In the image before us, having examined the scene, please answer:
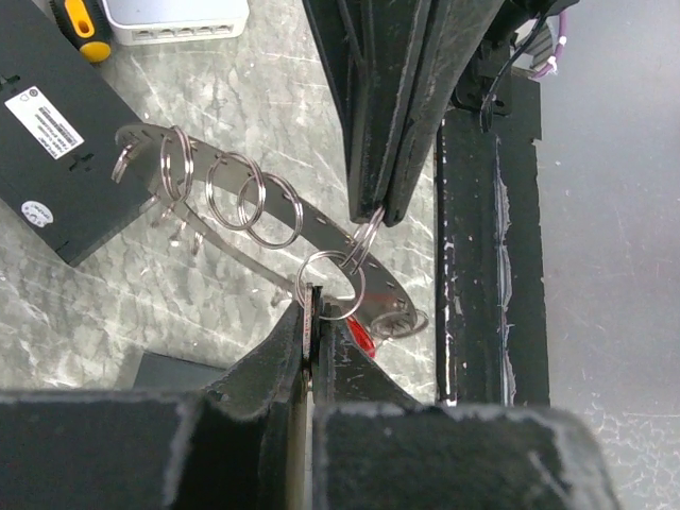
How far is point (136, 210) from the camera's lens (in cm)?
31.1

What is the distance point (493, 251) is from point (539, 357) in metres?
0.113

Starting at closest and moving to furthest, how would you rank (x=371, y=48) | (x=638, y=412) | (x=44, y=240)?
(x=371, y=48), (x=44, y=240), (x=638, y=412)

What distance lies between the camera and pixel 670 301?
0.534m

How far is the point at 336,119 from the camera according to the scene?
1.317 ft

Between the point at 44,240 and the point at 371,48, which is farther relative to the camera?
the point at 44,240

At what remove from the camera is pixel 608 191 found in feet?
1.695

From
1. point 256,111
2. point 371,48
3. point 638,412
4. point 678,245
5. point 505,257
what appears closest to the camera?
point 371,48

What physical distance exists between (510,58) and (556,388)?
334 mm

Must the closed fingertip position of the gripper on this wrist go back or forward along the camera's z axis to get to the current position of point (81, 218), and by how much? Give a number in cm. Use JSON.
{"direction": "forward", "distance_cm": 14.6}

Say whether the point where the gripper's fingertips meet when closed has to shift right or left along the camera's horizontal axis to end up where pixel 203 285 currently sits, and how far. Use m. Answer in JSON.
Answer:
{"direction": "left", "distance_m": 0.095}

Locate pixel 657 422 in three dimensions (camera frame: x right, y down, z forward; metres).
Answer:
(0.349, 0.184, 0.499)

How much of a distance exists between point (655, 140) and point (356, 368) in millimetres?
627

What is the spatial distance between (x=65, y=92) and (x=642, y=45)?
0.648 metres

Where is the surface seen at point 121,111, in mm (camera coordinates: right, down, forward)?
(-150, -99, 312)

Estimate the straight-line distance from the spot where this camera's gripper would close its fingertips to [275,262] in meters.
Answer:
0.220

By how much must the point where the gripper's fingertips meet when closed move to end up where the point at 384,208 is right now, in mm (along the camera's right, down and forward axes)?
(19, -31, -25)

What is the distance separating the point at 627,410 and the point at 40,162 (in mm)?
580

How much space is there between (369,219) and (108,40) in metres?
0.296

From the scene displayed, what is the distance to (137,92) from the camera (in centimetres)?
34.2

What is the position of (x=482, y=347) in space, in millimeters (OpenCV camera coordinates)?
(133, 87, 427)

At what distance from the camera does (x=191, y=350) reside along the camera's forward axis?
333mm

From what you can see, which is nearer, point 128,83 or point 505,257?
point 128,83

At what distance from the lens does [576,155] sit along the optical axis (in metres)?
0.504

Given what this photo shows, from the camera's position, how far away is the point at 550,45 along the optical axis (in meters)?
0.501

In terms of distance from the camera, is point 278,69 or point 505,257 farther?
point 505,257

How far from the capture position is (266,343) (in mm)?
106
